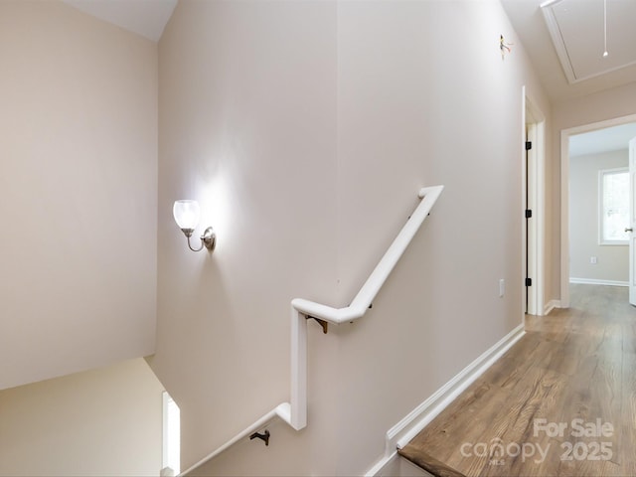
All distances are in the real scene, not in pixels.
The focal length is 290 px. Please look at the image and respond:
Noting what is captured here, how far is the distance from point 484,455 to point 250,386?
3.33 ft

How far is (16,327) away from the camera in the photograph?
201cm

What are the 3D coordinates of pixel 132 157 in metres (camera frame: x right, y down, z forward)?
(-1.57, -0.69, 2.45)

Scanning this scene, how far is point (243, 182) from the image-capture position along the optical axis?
4.75ft

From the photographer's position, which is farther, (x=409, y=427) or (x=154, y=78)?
(x=154, y=78)

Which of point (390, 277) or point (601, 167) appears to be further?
point (601, 167)

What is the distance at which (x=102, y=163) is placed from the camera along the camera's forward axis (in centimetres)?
232

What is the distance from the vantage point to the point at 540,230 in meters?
3.04

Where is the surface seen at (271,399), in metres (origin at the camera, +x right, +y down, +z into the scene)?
(-0.20, 0.71, 1.27)

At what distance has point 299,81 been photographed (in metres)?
1.13

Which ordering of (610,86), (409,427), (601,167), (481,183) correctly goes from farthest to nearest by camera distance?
(601,167) → (610,86) → (481,183) → (409,427)

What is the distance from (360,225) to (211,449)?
5.68 feet

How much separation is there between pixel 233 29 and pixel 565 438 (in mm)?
2457

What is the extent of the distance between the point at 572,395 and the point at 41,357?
133 inches

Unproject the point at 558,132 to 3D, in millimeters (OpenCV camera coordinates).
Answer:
(2923, -1284, 3504)

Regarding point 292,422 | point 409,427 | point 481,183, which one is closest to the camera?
point 292,422

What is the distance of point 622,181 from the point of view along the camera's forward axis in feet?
17.2

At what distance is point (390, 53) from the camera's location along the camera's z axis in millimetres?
1163

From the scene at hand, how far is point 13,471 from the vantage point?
2.74 meters

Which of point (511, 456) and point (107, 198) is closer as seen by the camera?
point (511, 456)

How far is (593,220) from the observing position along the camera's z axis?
5527 millimetres

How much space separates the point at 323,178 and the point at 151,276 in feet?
7.20

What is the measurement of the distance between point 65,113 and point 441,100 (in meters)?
2.62
